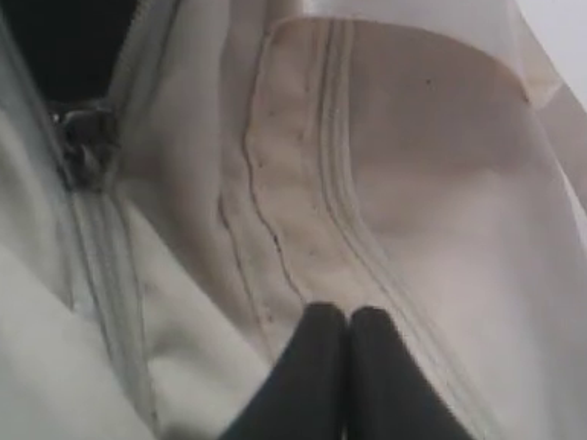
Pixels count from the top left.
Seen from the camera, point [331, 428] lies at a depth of 3.5 inches.
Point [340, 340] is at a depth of 4.2 inches.
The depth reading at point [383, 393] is 3.6 inches.
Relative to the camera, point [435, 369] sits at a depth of 7.5 inches.
